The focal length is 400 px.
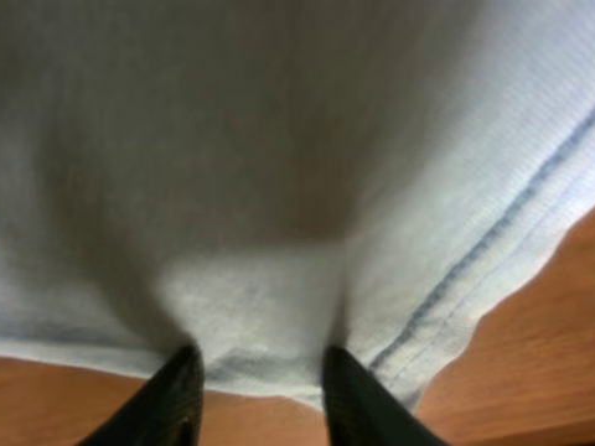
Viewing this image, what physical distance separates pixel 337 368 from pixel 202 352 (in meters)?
0.03

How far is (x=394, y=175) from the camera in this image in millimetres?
70

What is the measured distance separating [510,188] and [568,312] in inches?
1.90

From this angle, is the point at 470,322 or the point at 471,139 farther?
the point at 470,322

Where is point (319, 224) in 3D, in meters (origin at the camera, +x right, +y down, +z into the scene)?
(0.004, 0.000, 0.074)

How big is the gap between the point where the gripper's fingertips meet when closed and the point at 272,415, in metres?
0.03

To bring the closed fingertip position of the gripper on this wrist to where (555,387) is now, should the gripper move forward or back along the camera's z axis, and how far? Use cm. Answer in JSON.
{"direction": "forward", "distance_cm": 3.4}

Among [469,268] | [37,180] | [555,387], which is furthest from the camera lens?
[555,387]

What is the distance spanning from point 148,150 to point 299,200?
0.03 metres

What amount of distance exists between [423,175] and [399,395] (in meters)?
0.08

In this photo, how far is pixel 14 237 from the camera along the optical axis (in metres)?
0.07

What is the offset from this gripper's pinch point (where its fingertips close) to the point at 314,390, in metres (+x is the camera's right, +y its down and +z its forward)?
(0.013, 0.012, 0.018)

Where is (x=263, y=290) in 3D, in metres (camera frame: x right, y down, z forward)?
(-0.007, 0.014, 0.084)

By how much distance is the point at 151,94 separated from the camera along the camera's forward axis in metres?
0.06

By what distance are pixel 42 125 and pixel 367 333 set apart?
0.08m

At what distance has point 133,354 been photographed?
92 mm

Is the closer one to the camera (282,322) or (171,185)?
(171,185)

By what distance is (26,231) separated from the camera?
66mm

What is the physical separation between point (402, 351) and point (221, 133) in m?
0.07

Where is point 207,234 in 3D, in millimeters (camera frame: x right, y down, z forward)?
(-16, 2, 72)

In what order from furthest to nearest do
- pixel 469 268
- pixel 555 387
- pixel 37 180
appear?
pixel 555 387 → pixel 469 268 → pixel 37 180

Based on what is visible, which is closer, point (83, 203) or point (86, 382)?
point (83, 203)

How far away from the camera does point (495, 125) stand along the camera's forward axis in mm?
66

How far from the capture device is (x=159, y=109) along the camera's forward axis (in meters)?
0.06

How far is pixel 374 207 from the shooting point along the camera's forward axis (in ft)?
0.24

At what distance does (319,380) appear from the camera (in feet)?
0.36

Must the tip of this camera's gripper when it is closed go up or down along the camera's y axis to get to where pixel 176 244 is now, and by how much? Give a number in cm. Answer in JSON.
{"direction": "up", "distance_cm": 3.0}
